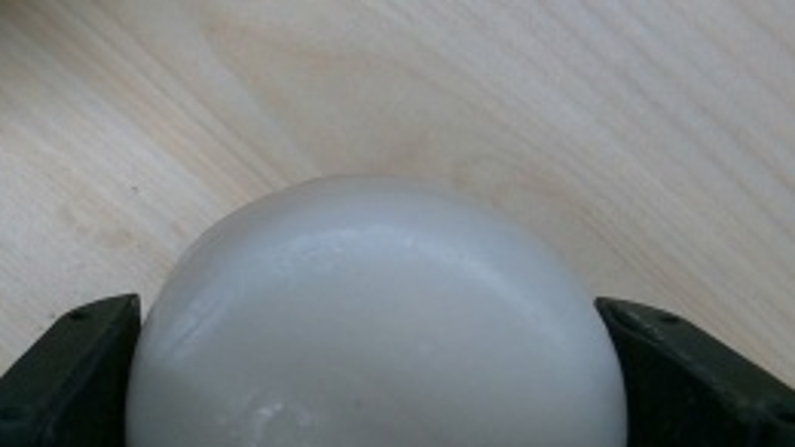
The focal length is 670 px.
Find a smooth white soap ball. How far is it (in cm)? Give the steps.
Position in the image: (377, 381)
Opposite edges: (129, 419), (625, 419)
Apparent size = 625 − 129 = 496 px
Real size ≈ 5.8 cm
Depth = focal length × real size ÷ apparent size = 670 × 5.8 ÷ 496 = 7.8 cm
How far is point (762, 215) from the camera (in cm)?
18.2
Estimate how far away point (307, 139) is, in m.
0.178
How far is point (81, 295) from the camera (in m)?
0.188
